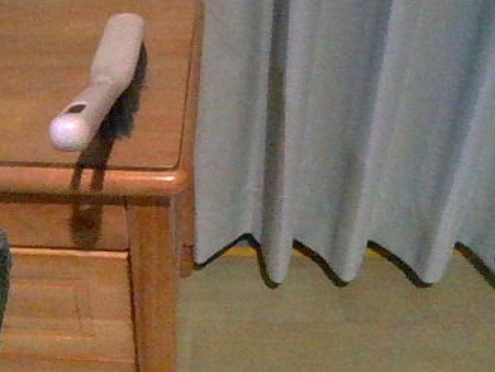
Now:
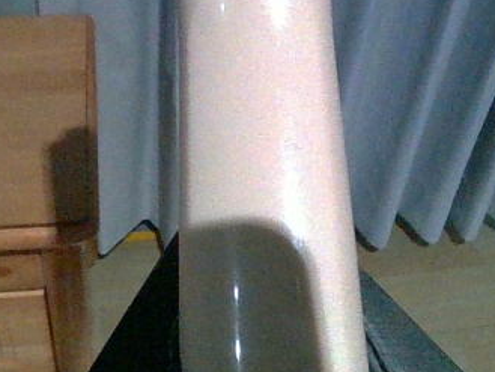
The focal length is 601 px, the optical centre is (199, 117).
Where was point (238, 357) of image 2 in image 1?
moved
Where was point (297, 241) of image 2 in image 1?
moved
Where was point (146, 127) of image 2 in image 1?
[254, 126]
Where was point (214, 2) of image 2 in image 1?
moved
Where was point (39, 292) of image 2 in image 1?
[123, 255]
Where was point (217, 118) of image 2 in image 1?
moved
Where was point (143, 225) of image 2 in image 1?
[244, 239]
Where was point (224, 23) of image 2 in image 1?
moved
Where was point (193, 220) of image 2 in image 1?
moved
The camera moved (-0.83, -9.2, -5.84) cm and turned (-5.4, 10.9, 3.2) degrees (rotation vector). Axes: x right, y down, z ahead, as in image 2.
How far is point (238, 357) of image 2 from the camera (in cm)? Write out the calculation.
Same point in image 1: it moved, so can't triangulate
Depth: about 7.0 cm
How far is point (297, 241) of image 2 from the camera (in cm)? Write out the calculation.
Same point in image 1: it moved, so can't triangulate
Depth: about 7.3 cm
